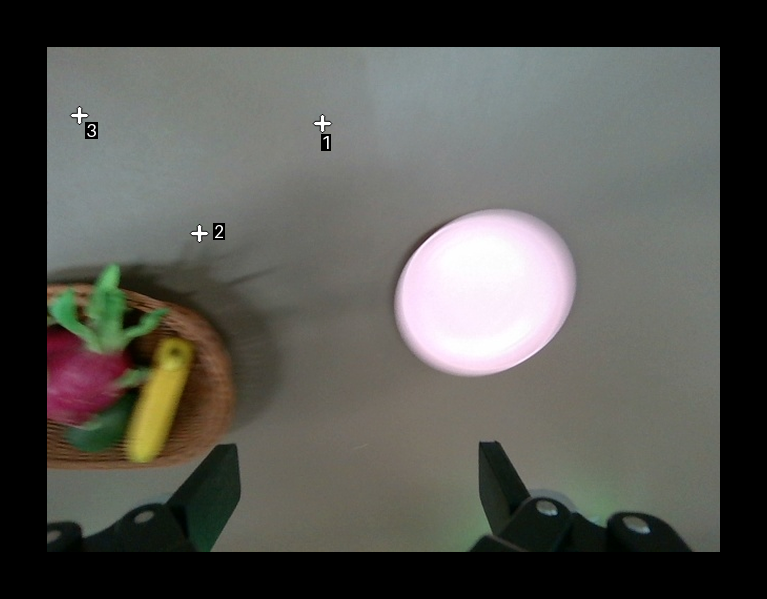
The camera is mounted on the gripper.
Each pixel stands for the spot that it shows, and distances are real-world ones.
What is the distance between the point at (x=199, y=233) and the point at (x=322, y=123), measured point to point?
18.6 centimetres

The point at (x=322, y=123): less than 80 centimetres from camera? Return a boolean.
True

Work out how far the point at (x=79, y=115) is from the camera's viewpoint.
41.2 centimetres

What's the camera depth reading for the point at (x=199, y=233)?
46.0 centimetres

